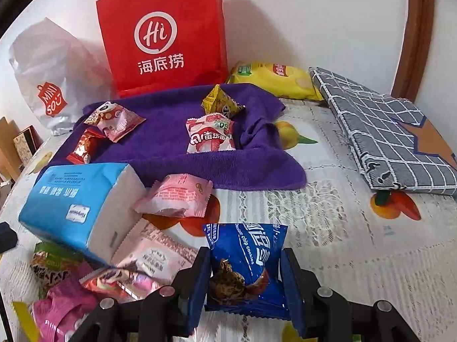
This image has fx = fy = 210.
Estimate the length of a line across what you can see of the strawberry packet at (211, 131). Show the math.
True size ≈ 5.3 cm
Edges: (188, 134), (232, 130)
Apparent size = √((232 - 188)² + (134 - 130)²) = 44 px
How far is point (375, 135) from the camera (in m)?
0.24
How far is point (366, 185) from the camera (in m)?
0.21
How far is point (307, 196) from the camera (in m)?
0.21
